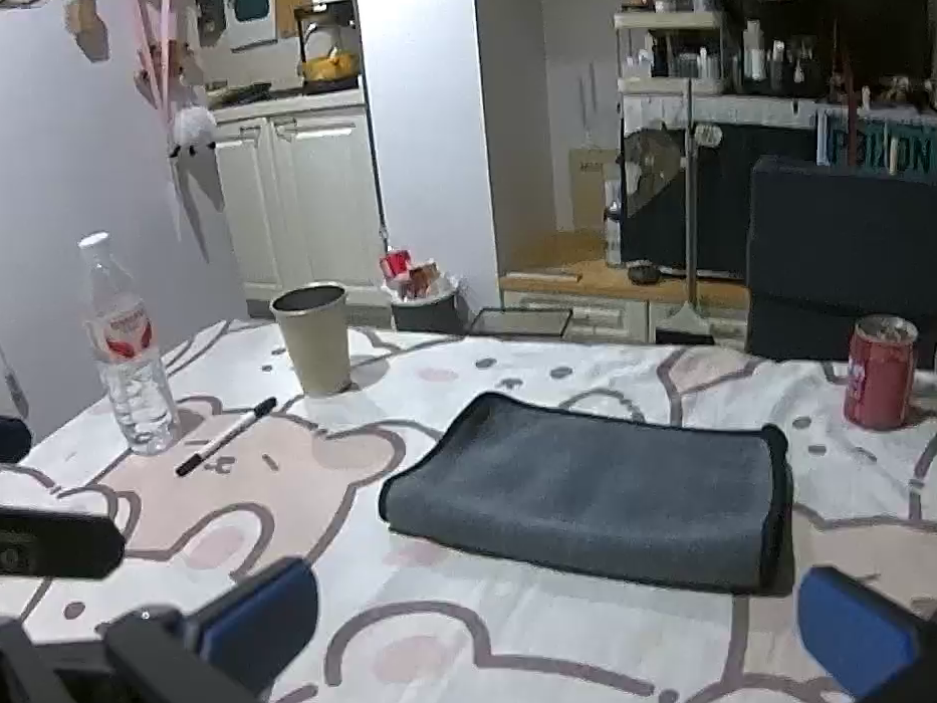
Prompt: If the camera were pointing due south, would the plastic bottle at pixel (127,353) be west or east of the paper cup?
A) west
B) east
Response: B

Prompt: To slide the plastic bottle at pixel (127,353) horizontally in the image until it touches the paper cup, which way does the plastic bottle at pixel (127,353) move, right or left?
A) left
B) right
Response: B

